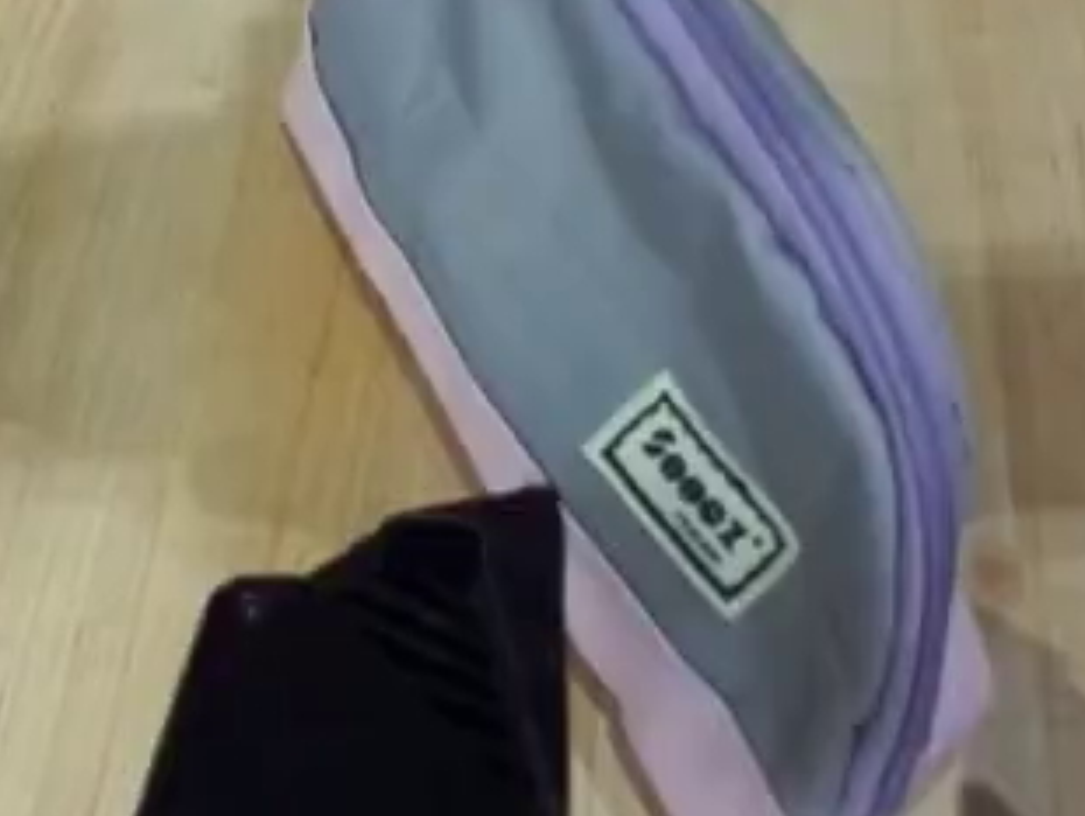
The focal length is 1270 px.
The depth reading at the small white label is 0.22 m.
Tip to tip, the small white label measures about 0.04 m.
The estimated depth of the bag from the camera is 0.22 m.
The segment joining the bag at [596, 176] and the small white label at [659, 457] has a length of 0.05 m.
